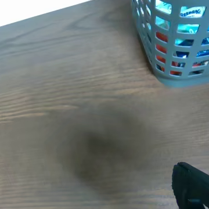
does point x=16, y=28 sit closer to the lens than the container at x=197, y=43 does No
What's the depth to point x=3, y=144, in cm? 33.7 cm
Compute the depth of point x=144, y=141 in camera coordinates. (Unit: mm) 311 mm
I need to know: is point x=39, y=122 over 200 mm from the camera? Yes
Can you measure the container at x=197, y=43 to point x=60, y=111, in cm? 24.6 cm
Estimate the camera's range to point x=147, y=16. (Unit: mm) 267 mm
